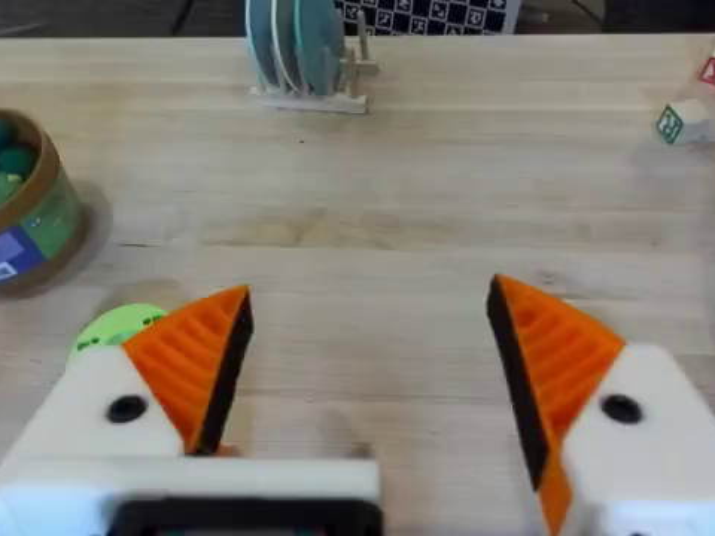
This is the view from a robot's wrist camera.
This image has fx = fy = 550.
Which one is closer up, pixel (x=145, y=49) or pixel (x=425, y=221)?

pixel (x=425, y=221)

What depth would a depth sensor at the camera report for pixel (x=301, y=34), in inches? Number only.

20.1

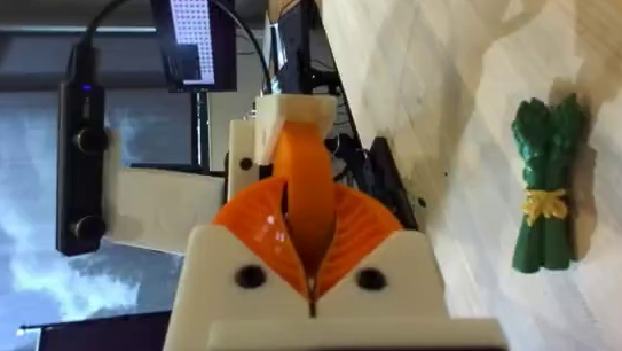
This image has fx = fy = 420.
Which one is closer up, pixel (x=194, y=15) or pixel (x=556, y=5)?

pixel (x=556, y=5)

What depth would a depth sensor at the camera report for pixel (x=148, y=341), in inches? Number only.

63.4

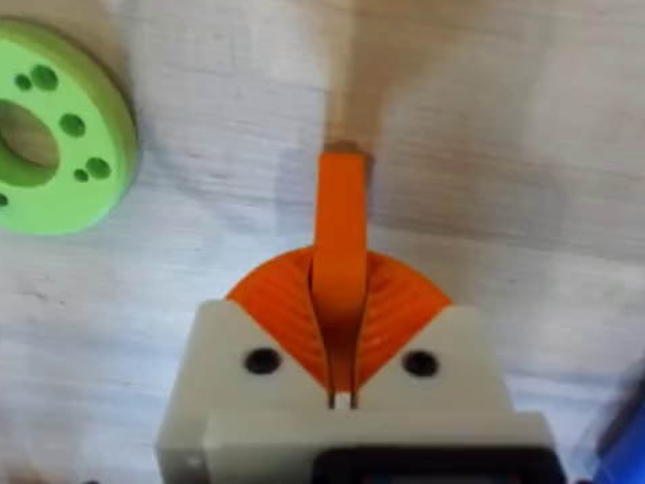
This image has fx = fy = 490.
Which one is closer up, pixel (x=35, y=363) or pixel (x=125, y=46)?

pixel (x=125, y=46)

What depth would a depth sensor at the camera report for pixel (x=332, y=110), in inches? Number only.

8.4

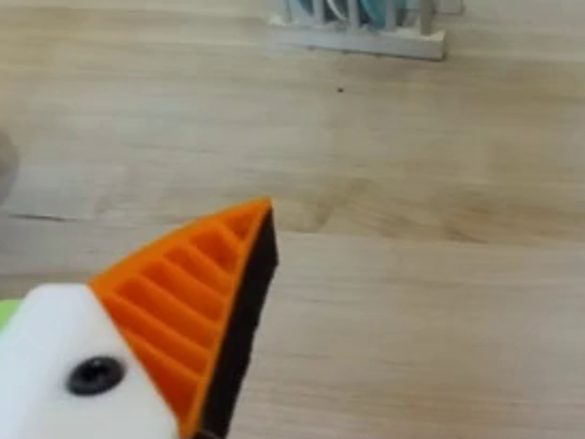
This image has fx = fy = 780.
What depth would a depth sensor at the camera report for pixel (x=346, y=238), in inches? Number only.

16.2

